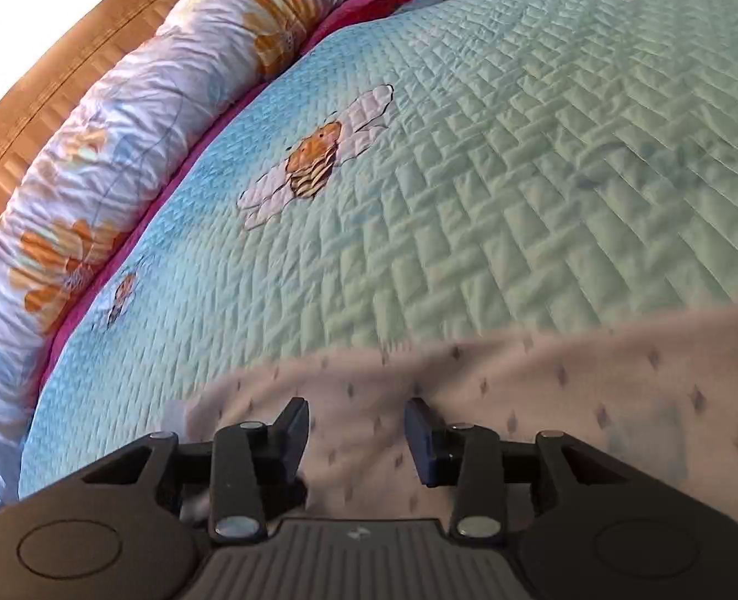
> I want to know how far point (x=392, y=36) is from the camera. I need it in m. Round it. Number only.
0.50
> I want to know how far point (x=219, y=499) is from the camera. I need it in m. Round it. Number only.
0.06
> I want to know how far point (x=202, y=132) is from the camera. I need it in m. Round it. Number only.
0.59
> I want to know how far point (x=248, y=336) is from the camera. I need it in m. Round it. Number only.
0.25
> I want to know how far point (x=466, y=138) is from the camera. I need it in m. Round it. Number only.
0.24
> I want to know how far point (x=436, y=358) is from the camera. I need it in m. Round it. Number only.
0.16
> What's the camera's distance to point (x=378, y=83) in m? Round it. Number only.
0.39
